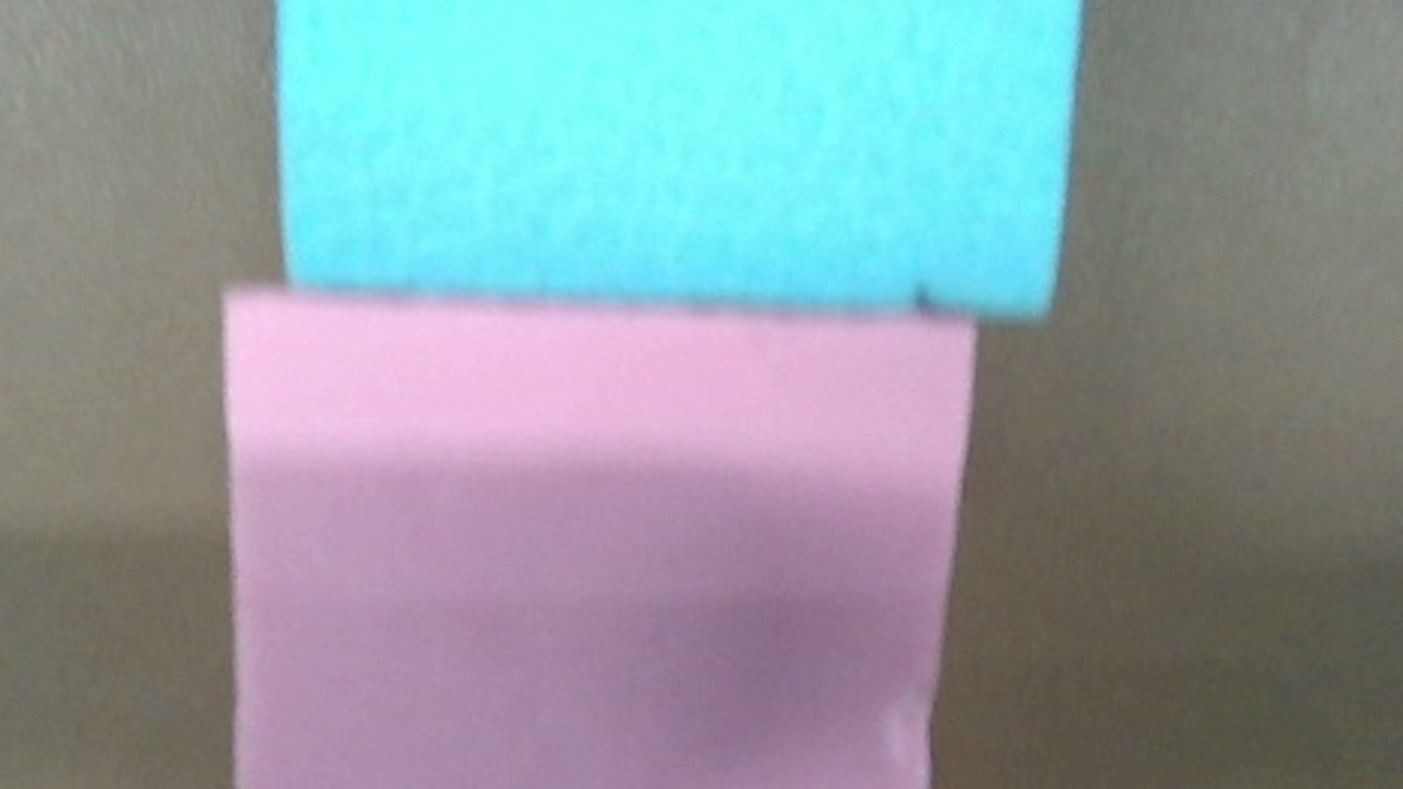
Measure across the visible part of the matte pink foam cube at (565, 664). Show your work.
True span ≈ 6.0 cm
Edge pixels: (239, 652), (934, 678)
Span in the image = √((934 − 239)² + (678 − 652)²) = 695 px
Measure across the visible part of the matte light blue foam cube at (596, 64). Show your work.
True span ≈ 6.0 cm
Edge pixels: (278, 64), (1076, 64)
Span in the image = 1076 − 278 = 798 px
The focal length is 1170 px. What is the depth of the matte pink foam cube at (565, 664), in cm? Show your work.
Distance from the camera = focal length × true span / span in the image = 1170 × 6.0 / 695 = 10.1 cm
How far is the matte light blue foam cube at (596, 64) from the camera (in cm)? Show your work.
Distance from the camera = focal length × true span / span in the image = 1170 × 6.0 / 798 = 8.8 cm
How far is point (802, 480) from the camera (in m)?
0.097
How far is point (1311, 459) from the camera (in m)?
0.146
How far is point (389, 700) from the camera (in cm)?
10.2
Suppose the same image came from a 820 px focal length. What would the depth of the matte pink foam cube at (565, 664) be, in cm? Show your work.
Distance from the camera = focal length × true span / span in the image = 820 × 6.0 / 695 = 7.1 cm
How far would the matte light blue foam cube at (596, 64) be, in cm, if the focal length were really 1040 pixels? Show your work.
Distance from the camera = focal length × true span / span in the image = 1040 × 6.0 / 798 = 7.8 cm
